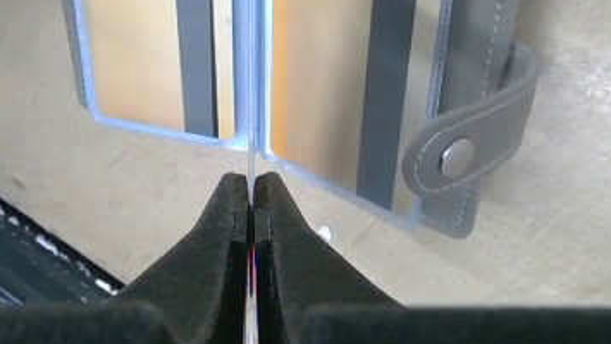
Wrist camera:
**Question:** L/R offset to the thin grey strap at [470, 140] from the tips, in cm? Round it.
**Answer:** Best guess: 5 centimetres to the right.

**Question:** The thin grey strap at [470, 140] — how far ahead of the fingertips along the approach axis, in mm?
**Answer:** That'd be 5 millimetres.

